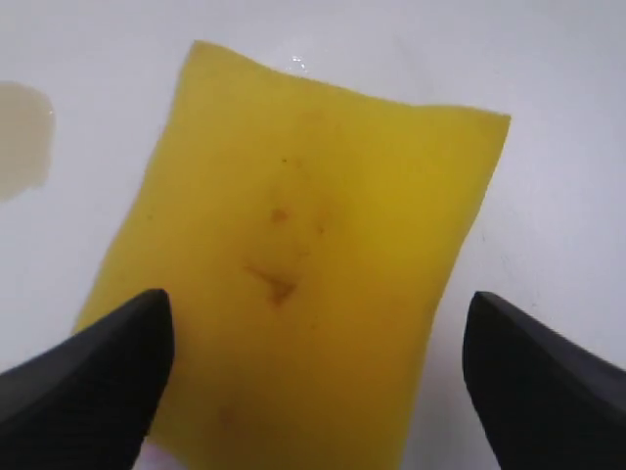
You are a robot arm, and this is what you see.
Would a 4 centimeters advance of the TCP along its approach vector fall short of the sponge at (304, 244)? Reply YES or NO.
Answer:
NO
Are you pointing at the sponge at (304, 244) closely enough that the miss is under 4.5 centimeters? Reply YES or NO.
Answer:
YES
